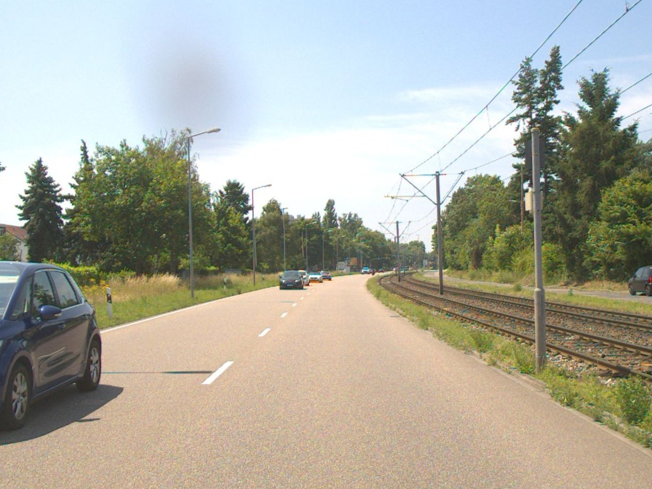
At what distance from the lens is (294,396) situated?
10546 mm

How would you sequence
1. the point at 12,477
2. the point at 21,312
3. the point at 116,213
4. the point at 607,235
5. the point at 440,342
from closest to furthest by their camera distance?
the point at 12,477
the point at 21,312
the point at 440,342
the point at 607,235
the point at 116,213

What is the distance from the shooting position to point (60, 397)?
9974 millimetres

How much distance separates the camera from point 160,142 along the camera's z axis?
74615 millimetres

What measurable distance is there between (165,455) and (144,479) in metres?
0.73

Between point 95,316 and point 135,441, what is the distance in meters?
3.68

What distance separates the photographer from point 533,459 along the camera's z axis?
7.03 m

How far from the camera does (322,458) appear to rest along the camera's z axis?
7117 mm

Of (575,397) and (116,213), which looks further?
(116,213)

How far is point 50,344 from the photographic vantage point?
31.3 feet

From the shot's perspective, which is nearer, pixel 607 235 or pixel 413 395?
pixel 413 395

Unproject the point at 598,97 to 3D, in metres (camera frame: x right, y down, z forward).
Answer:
(20.32, -10.44, 64.55)

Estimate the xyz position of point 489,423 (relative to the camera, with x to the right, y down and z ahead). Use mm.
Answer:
(1657, 1727, 8717)

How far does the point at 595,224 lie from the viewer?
5833 cm

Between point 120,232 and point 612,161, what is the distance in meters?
37.5

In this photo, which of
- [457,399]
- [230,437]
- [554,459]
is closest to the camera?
[554,459]

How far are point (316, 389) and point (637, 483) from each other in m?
5.56

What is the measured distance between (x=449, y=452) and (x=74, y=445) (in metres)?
3.28

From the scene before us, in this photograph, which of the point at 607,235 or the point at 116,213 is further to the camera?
the point at 116,213

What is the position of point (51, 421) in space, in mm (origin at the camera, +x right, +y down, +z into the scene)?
(-2797, 1719, 8899)

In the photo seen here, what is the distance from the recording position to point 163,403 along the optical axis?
10.1m

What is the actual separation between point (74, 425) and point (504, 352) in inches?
344

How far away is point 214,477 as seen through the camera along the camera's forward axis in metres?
6.42
